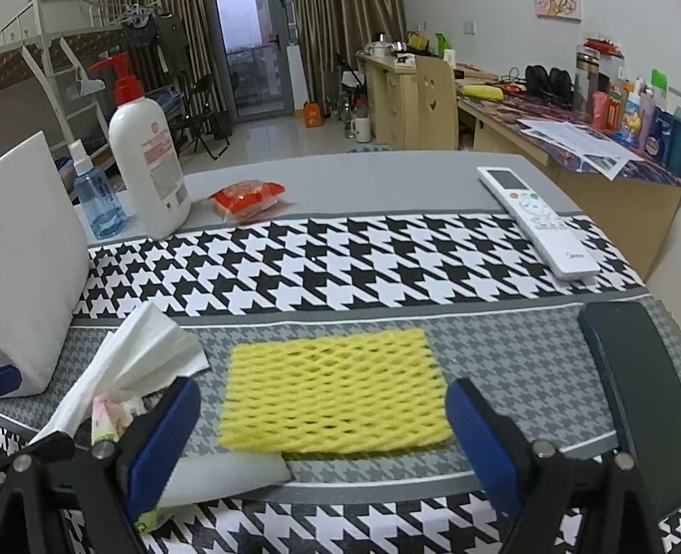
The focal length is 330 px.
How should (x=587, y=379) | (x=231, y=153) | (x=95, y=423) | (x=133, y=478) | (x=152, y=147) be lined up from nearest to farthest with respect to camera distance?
(x=133, y=478) < (x=95, y=423) < (x=587, y=379) < (x=152, y=147) < (x=231, y=153)

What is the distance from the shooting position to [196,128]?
104.48 inches

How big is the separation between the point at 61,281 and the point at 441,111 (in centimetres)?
100.0

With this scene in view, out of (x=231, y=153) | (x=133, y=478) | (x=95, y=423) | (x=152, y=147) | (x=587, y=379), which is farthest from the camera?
(x=231, y=153)

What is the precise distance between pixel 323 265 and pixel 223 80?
3.852 m

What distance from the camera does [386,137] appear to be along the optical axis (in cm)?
234.8

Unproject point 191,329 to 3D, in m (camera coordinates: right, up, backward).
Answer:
(-0.105, -0.036, -0.213)

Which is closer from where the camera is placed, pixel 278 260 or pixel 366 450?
pixel 366 450

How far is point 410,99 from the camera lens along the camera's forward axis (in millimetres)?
1446

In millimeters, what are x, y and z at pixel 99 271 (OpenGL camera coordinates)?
(-253, 9, -278)

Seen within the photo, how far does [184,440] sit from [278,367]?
81mm

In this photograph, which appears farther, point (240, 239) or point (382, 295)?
point (240, 239)

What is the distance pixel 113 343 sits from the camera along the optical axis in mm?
155

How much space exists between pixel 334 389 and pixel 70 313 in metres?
0.252

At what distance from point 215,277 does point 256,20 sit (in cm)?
385.8

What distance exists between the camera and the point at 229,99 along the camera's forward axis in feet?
10.738

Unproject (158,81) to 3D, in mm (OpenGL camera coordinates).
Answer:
(-2020, 2261, -2837)

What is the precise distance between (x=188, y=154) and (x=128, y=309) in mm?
3167

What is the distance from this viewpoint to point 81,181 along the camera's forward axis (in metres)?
0.280

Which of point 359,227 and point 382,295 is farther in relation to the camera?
point 359,227

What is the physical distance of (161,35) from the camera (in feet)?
7.184

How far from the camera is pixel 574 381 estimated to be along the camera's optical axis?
159mm

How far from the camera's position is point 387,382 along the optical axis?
0.159 m
